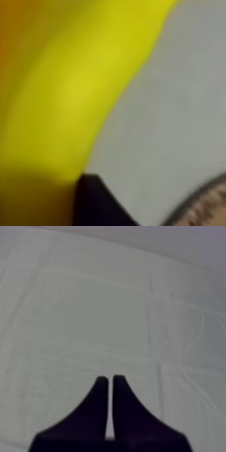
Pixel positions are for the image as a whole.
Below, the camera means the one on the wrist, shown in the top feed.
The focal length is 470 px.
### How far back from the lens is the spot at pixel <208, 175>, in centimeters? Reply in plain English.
The camera sees the spot at pixel <208, 175> at a depth of 46.4cm.

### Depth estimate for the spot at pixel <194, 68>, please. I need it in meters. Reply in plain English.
The camera is separated from the spot at pixel <194, 68> by 0.468m.

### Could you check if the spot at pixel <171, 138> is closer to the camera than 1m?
Yes

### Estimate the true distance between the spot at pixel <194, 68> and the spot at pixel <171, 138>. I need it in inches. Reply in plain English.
The distance separating the spot at pixel <194, 68> and the spot at pixel <171, 138> is roughly 2.9in.

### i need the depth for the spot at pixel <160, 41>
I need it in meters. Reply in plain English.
Seen from the camera, the spot at pixel <160, 41> lies at a depth of 0.457m.

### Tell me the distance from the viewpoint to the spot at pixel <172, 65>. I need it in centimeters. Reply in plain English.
Relative to the camera, the spot at pixel <172, 65> sits at a depth of 46.0cm.

